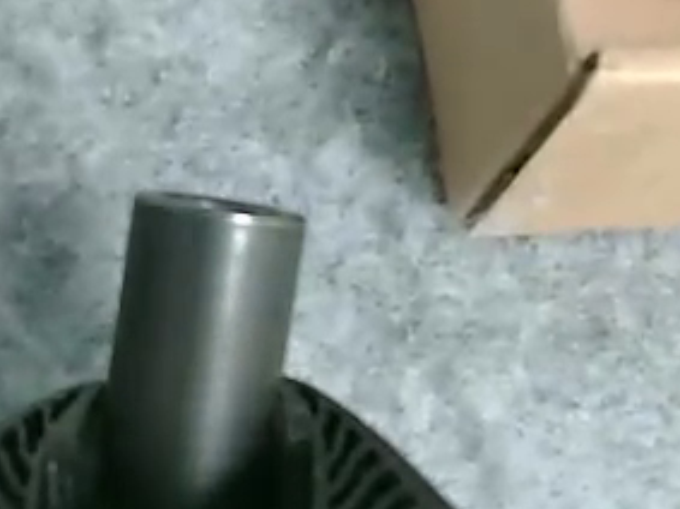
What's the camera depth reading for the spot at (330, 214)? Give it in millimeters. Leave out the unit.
170
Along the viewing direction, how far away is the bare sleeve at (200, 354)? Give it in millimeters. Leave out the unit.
114
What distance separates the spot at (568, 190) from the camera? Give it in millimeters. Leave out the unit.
162
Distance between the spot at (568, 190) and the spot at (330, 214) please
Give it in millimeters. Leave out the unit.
36
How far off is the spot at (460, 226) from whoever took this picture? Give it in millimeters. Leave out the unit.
175
